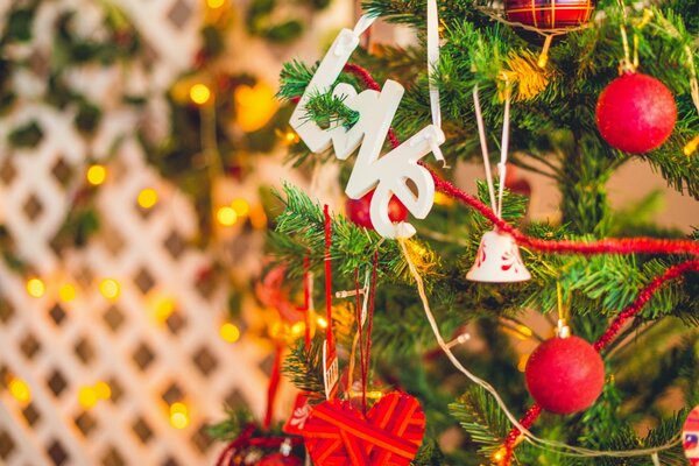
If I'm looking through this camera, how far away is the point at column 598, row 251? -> 811mm
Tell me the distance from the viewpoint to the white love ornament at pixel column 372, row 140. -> 908mm
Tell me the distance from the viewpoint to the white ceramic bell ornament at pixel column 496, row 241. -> 836mm
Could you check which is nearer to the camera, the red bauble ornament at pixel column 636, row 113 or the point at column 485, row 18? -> The red bauble ornament at pixel column 636, row 113
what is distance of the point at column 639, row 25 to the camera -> 810mm
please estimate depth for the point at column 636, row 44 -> 815mm
